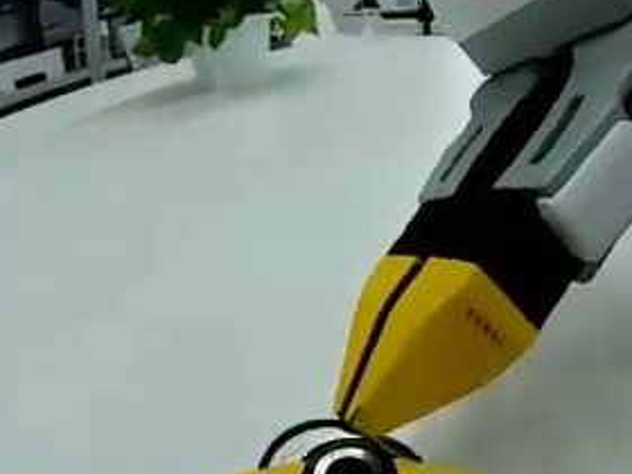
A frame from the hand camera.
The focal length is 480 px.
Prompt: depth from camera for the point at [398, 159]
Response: Around 16.1 inches

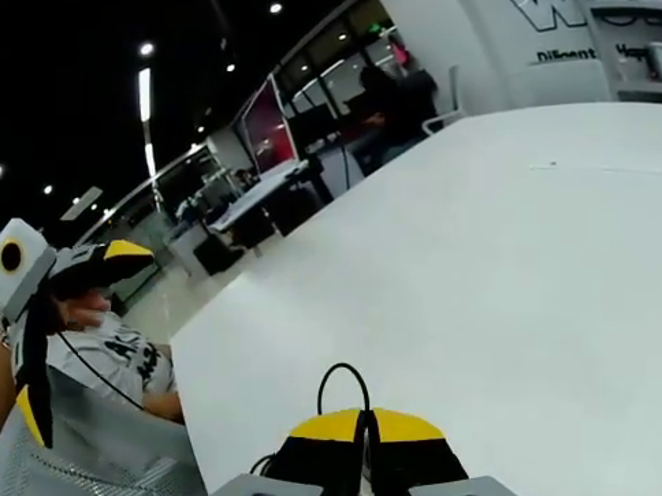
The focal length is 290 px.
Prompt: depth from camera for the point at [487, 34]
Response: Around 58.2 inches

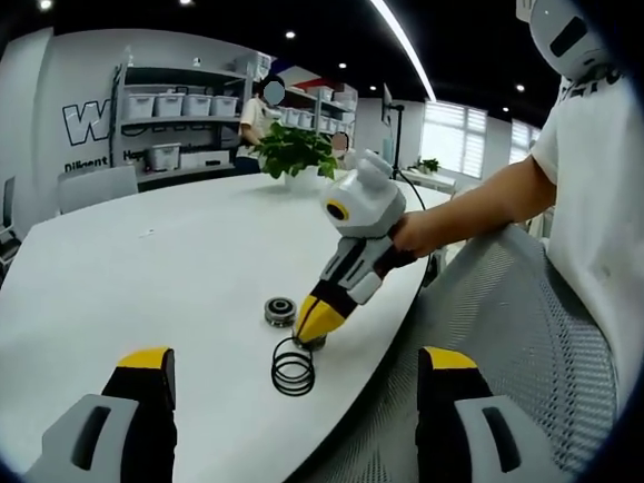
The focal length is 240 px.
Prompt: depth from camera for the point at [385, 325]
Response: Around 12.0 inches

